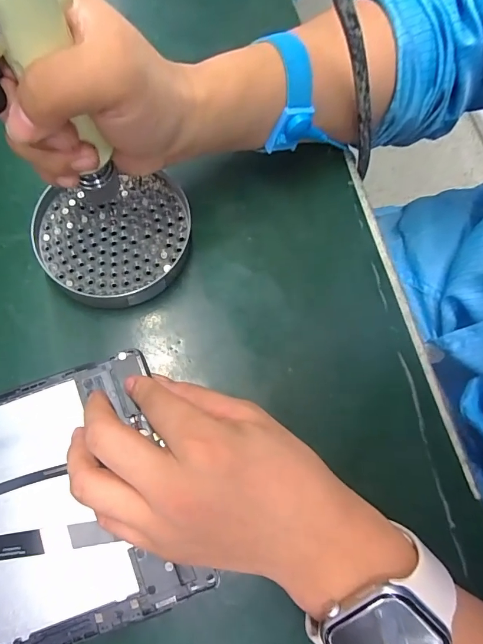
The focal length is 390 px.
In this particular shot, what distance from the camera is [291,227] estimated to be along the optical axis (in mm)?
320

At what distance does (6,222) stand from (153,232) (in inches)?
4.80

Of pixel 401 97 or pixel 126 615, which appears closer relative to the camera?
pixel 126 615

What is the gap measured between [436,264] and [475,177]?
103.8 cm

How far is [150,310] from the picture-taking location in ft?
0.924

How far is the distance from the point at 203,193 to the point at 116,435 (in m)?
0.217

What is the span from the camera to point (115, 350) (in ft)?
0.872

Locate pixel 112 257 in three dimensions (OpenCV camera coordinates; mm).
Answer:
(-97, -46, 283)

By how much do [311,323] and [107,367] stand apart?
5.78 inches

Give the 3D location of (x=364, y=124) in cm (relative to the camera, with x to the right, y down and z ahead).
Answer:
(7.8, -13.0, 30.6)

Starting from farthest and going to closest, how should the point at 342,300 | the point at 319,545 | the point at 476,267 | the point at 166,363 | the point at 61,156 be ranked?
1. the point at 476,267
2. the point at 342,300
3. the point at 166,363
4. the point at 61,156
5. the point at 319,545

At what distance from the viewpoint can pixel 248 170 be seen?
33.5 centimetres

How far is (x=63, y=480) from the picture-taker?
20.8 centimetres

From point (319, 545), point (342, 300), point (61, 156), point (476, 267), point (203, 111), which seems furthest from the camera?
point (476, 267)

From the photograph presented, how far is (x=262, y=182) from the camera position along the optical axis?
13.17 inches

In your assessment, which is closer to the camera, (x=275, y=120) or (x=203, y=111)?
(x=203, y=111)

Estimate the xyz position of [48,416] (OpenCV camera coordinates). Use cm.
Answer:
(-12.4, 6.0, 22.3)

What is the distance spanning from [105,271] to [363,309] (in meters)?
0.189

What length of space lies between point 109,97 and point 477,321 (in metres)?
0.324

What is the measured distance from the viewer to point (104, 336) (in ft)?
0.881

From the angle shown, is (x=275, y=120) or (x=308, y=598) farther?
(x=275, y=120)

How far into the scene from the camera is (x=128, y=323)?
0.903ft

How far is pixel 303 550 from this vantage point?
0.579 feet
